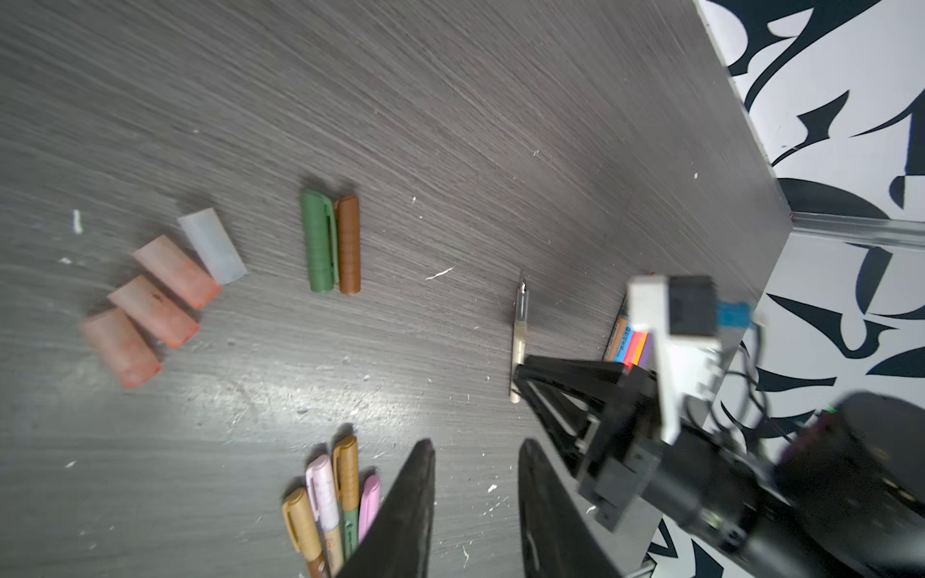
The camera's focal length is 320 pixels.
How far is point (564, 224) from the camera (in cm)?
30.8
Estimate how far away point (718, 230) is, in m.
0.47
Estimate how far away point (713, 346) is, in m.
0.18
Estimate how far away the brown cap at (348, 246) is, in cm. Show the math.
Real size ~ 5.8 cm
Opposite edges: (346, 196), (351, 295)
Size in the image = sqrt((351 - 346)**2 + (295 - 196)**2) = 99 px
Distance = focal length * real size / size in the image = 320 * 5.8 / 99 = 18.7 cm
